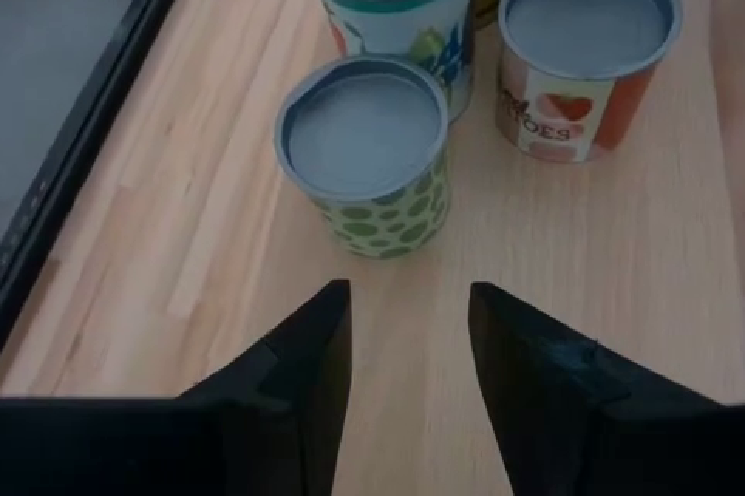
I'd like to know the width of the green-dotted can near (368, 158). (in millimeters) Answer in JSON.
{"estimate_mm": 61}

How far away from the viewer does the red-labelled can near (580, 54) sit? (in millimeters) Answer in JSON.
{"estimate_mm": 184}

